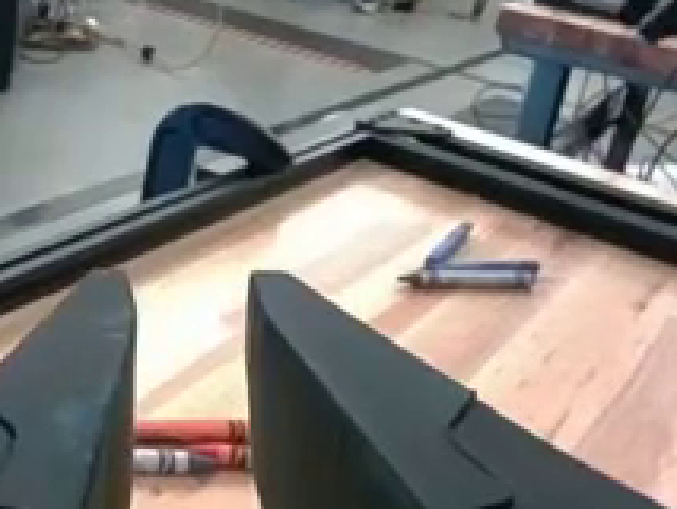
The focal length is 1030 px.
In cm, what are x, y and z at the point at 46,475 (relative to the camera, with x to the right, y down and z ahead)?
(-1.8, 1.4, 6.2)

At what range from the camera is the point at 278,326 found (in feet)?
0.300

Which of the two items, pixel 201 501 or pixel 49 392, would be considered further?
pixel 201 501

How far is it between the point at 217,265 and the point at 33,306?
4.98 inches

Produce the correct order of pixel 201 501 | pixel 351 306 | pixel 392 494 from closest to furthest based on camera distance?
1. pixel 392 494
2. pixel 201 501
3. pixel 351 306

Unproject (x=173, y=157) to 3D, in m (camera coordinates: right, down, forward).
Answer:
(-0.119, -0.069, 0.734)

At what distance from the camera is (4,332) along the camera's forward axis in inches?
18.72

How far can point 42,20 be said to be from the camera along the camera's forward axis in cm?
440.2

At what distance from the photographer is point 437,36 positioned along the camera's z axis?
5295 mm

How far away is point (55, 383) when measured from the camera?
7.5 cm

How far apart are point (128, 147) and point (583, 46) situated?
2027mm

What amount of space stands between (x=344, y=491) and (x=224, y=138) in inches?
25.79

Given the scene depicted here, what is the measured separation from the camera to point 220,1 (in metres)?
5.332

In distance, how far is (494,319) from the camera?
2.018 ft

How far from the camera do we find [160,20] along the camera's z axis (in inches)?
197.64

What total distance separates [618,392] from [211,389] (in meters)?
0.214

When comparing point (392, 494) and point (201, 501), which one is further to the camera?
point (201, 501)

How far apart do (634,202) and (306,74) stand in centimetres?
398.1

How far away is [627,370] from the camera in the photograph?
59.5cm

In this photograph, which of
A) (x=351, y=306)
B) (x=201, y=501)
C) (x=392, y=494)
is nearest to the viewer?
(x=392, y=494)

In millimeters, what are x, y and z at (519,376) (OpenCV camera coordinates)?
(87, 60, 561)

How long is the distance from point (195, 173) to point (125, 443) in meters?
0.677

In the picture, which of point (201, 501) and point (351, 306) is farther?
point (351, 306)
